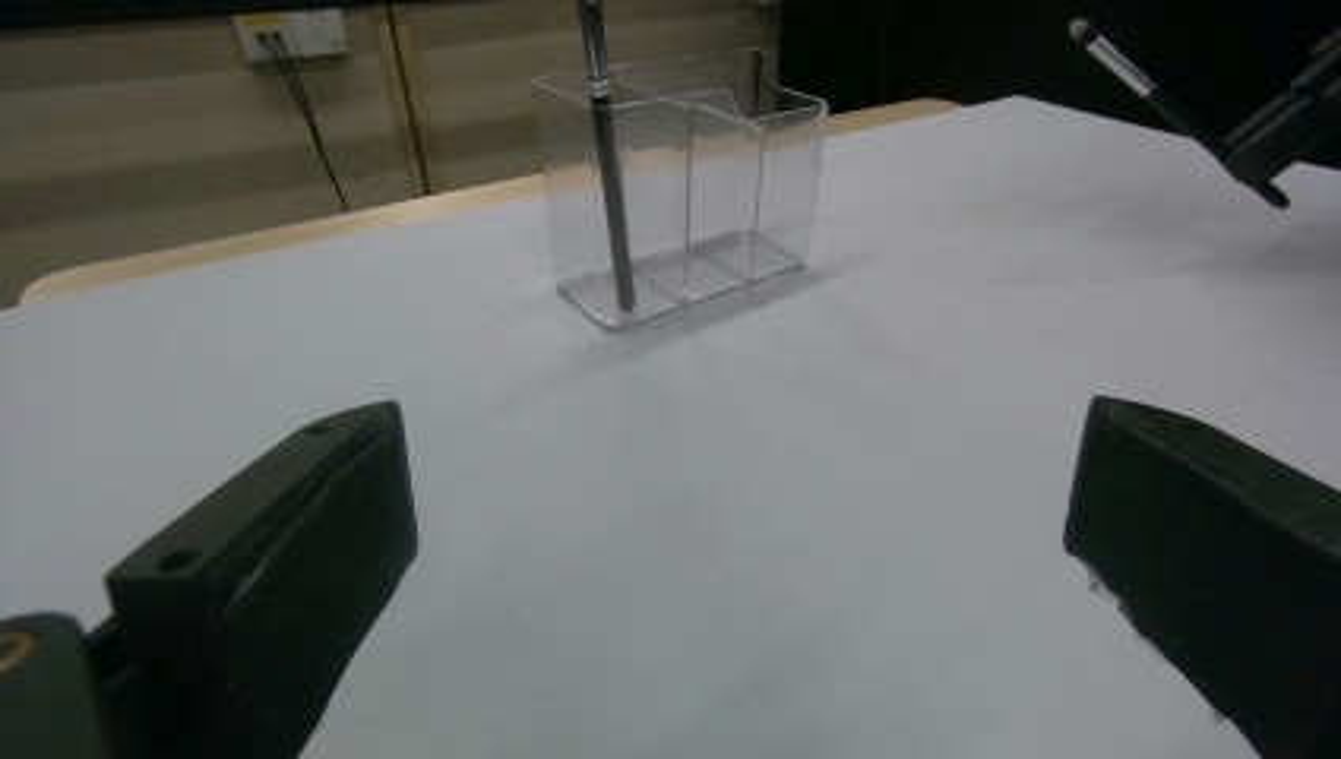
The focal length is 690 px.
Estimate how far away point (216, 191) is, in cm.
124.7
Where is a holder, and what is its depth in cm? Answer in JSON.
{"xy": [719, 134], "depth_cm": 29.3}
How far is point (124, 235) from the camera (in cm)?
119.6
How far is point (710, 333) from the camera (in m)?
0.318
